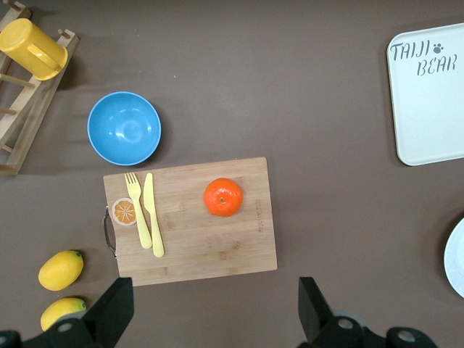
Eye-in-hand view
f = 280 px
Question: In the wrist camera image, does the orange at 222,196 need to be moved right or left to be at the white plate at 425,58?
1: left 2: right
Answer: 2

Question: Which way does the white plate at 425,58 have to go in the picture to reach the orange at 222,196? Up or down?
1: up 2: down
Answer: 2

Question: When the cutting board at 206,246 is moved to the white plate at 425,58, does it go right or left in the photo?
1: left 2: right
Answer: 2

Question: To bring the white plate at 425,58 over to the cutting board at 206,246, does the robot need to move it down or up in the image?
1: down 2: up
Answer: 1

Question: Is the orange at 222,196 wider than what fits between fingers that open to 5 cm?
1: No 2: Yes
Answer: 2

